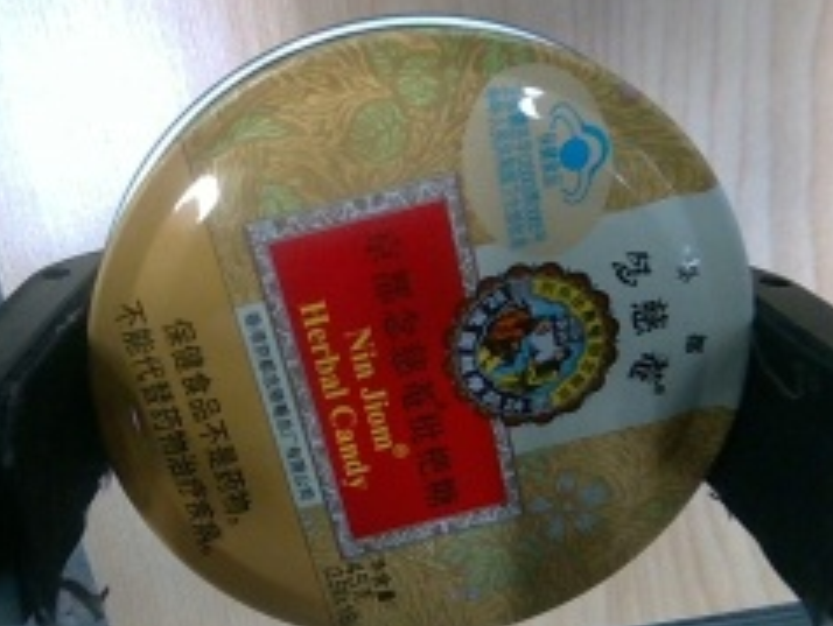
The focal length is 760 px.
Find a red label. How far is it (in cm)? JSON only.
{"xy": [369, 271], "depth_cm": 7.3}
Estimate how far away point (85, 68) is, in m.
0.206
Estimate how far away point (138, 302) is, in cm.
7.5
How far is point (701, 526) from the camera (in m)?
0.264
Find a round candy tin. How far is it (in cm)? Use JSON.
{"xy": [425, 302], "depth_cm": 7.4}
